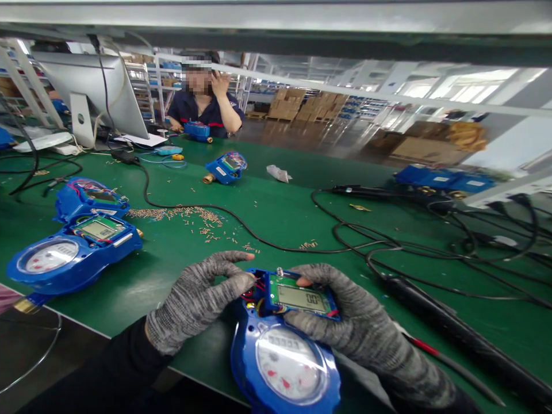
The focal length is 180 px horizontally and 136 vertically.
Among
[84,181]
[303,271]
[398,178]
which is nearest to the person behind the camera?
[303,271]

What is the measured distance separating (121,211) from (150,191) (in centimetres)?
18.1

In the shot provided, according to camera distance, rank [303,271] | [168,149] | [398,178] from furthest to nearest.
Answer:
[398,178] → [168,149] → [303,271]

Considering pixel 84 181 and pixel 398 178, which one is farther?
pixel 398 178

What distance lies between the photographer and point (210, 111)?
1.050 m

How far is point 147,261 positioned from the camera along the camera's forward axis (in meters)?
0.285

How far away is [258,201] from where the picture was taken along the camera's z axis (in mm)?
560

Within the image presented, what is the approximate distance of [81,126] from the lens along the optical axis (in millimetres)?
522

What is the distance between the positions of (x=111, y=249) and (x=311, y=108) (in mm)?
10429

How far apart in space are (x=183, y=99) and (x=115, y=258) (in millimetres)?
1354

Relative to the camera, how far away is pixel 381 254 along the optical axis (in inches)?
19.86

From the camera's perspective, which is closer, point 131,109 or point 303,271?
point 303,271

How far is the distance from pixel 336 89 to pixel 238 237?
52.5 cm

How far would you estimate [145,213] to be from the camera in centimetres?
37.4

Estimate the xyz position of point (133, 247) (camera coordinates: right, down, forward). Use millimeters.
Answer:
(-230, 90, 238)

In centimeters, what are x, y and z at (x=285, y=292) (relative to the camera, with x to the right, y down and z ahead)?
(0.7, 12.7, 21.6)

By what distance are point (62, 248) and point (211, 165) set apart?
1.529ft

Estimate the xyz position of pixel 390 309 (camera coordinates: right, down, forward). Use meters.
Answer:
(0.178, 0.229, 0.382)

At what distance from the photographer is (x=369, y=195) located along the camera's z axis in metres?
0.783

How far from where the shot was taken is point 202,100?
0.996 m

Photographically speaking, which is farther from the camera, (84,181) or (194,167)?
(194,167)

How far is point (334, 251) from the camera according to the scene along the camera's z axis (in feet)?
1.526

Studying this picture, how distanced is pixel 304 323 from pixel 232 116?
1169 millimetres
